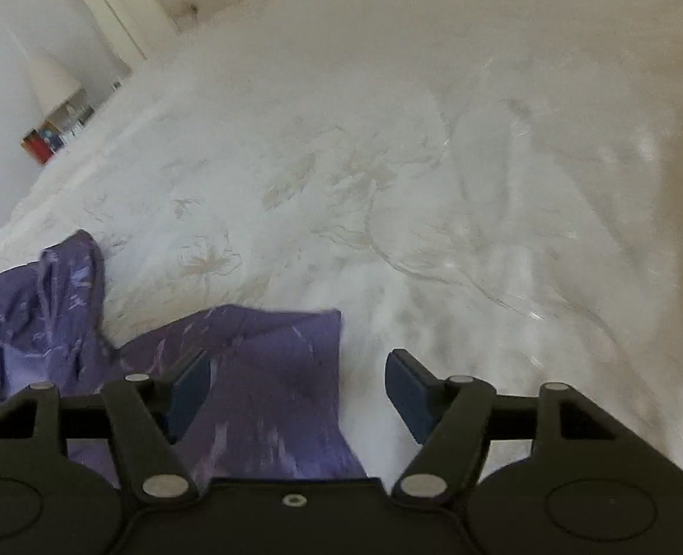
Is the bedspread at pixel (467, 165) in excess of 50 cm from the lens? True or false?
false
Could you estimate how far the point at (421, 411) is from the camera (cm)? A rough figure will do. Reply in plain English.
The picture puts the point at (421, 411) at a depth of 10 cm.
Looking at this photo, is the point at (137, 241) or the point at (581, 156) farther from where the picture was taken? Reply in plain English.
Comparing the point at (581, 156) and the point at (137, 241), the more distant object is the point at (137, 241).
What's the camera's distance to the point at (456, 226) (cm)? A rough figure will do. Reply in plain English.
The point at (456, 226) is at a depth of 21 cm.
